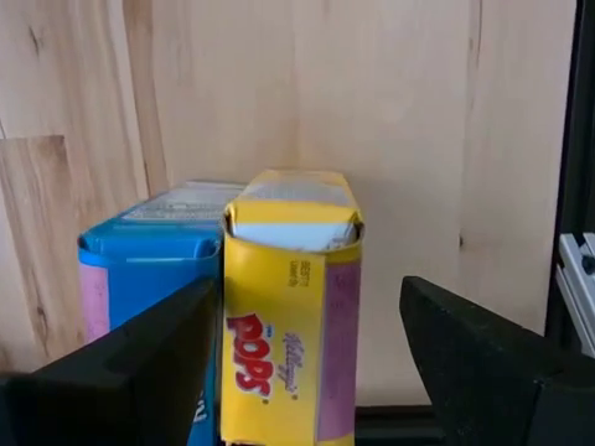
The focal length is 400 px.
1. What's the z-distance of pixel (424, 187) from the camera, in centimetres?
23.5 cm
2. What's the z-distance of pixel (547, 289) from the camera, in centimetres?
25.1 cm
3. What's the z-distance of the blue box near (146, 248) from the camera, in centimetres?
11.2 cm
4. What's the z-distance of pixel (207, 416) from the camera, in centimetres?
12.6 cm
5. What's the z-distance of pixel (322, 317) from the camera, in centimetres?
11.2 cm
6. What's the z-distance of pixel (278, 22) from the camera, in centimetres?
21.3 cm
